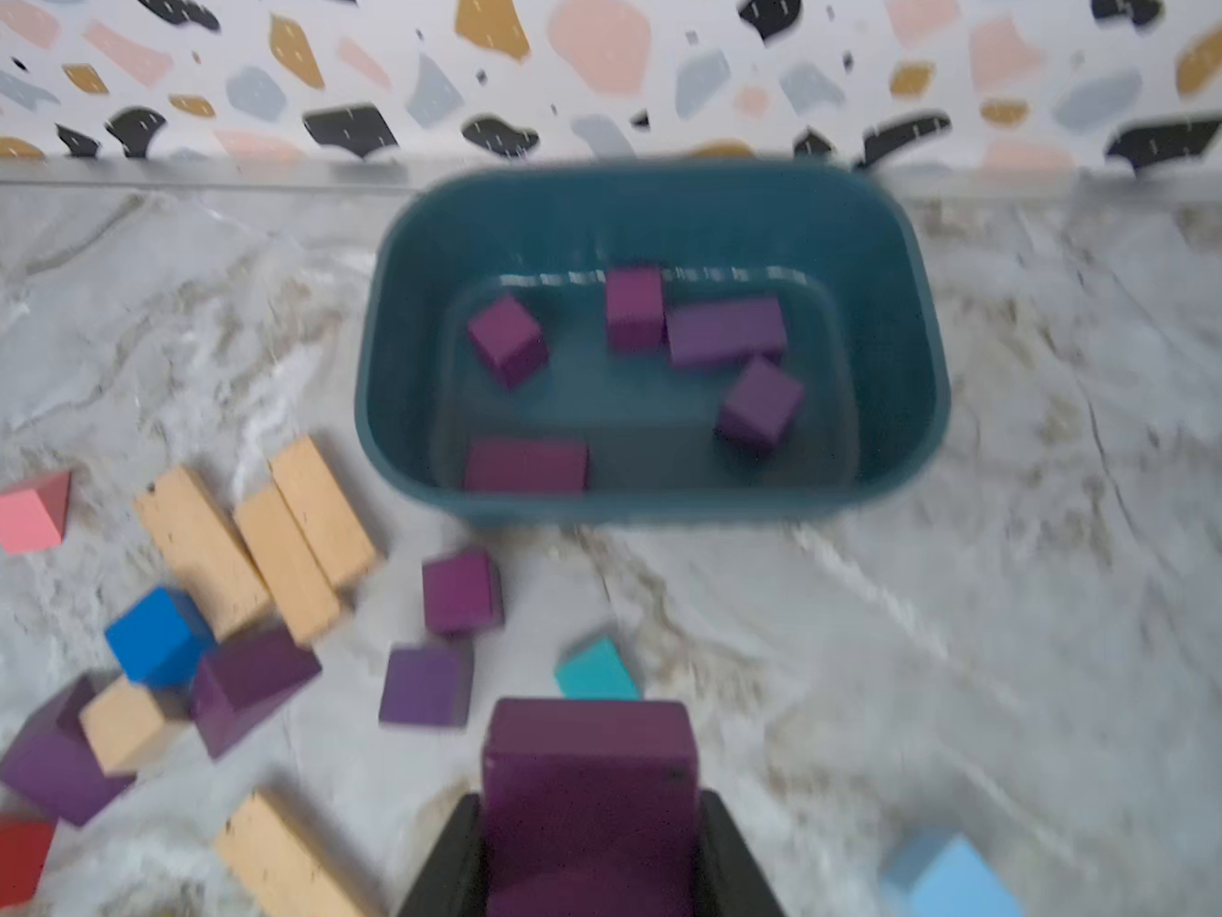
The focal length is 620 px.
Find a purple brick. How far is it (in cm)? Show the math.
Position in the image: (251, 675)
Edges: (216, 649), (269, 714)
Apparent size = sqrt((269 - 216)**2 + (714 - 649)**2) = 84 px
Actual size ~ 3.5 cm
Depth = focal length * actual size / apparent size = 620 * 3.5 / 84 = 25.8 cm
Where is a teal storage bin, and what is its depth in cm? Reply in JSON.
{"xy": [794, 230], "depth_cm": 32.0}
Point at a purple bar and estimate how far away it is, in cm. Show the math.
Position in the image: (513, 466)
Edges: (467, 464), (588, 467)
Apparent size = sqrt((588 - 467)**2 + (467 - 464)**2) = 121 px
Actual size ~ 5.8 cm
Depth = focal length * actual size / apparent size = 620 * 5.8 / 121 = 29.7 cm
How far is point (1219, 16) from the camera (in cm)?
30.8
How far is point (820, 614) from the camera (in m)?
0.28
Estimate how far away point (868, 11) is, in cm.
32.0
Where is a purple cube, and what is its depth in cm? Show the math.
Position in the image: (507, 332)
Edges: (483, 360), (536, 321)
Apparent size = sqrt((536 - 483)**2 + (360 - 321)**2) = 66 px
Actual size ~ 3.2 cm
Depth = focal length * actual size / apparent size = 620 * 3.2 / 66 = 30.1 cm
